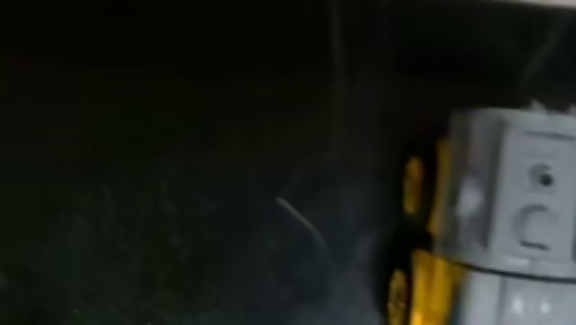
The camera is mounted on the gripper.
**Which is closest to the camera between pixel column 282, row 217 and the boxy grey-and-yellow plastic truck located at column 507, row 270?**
boxy grey-and-yellow plastic truck located at column 507, row 270

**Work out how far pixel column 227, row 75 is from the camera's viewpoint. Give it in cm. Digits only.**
26.5

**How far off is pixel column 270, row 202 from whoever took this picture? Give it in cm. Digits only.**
26.3

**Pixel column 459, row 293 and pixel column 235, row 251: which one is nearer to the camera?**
pixel column 459, row 293

